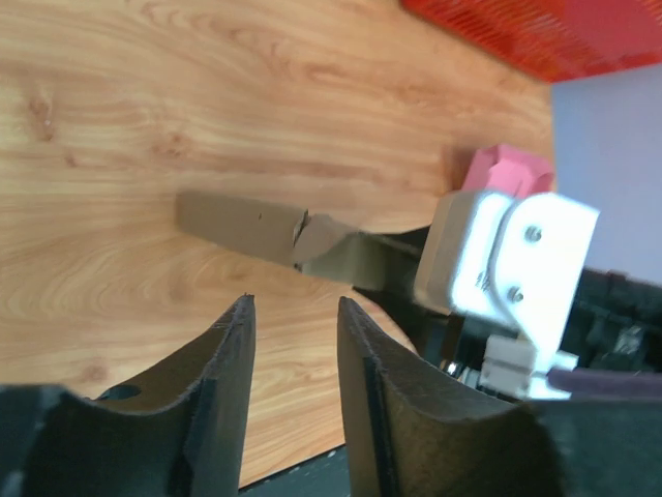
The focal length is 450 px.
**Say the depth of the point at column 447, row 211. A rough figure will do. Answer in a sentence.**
The point at column 447, row 211 sits 6 in from the camera.

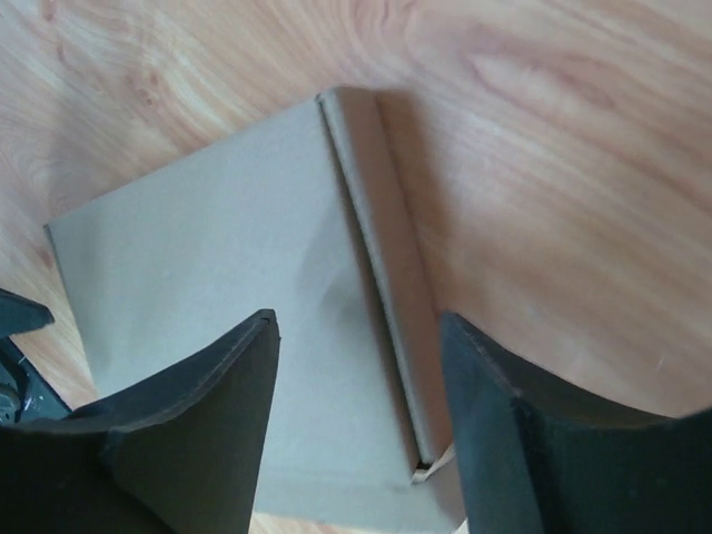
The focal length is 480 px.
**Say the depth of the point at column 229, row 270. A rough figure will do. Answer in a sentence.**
The point at column 229, row 270 sits 7 in from the camera.

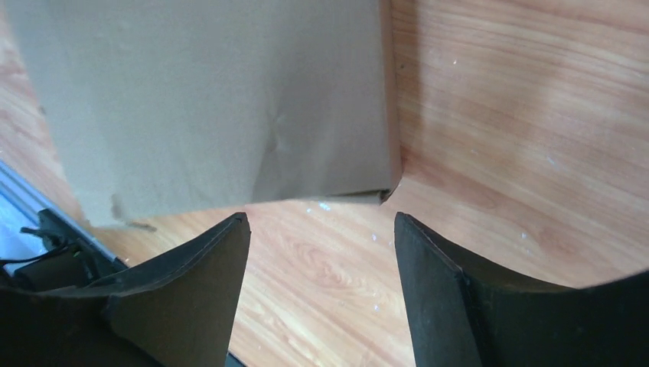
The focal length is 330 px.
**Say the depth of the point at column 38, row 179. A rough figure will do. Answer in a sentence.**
The point at column 38, row 179 sits 17 in from the camera.

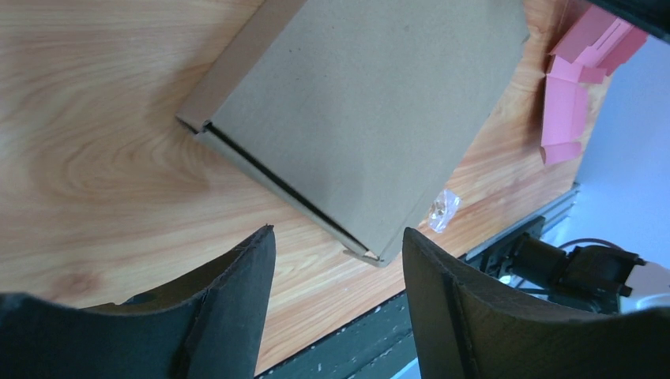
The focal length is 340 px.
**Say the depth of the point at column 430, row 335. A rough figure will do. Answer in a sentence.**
The point at column 430, row 335 sits 4 in from the camera.

